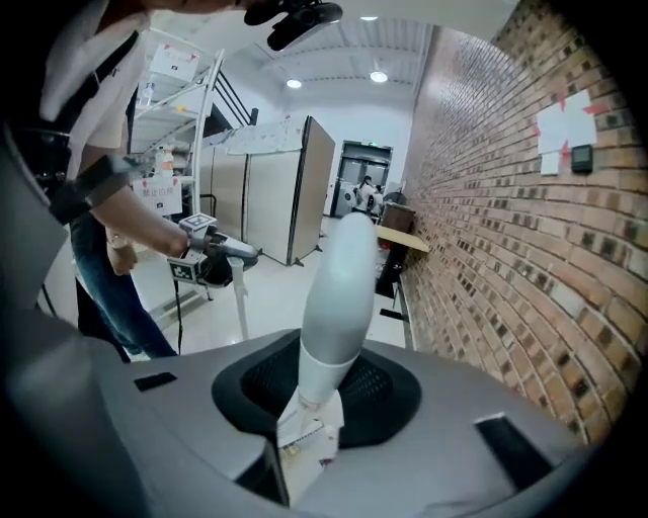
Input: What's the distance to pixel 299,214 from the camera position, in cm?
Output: 181 centimeters
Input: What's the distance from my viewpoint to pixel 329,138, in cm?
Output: 181 centimeters
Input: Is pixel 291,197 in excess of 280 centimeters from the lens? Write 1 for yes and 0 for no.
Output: 0
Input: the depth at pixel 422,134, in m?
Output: 2.41 meters
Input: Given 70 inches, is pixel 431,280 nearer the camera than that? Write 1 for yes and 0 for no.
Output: 1
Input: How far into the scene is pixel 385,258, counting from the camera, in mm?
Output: 2003 millimeters
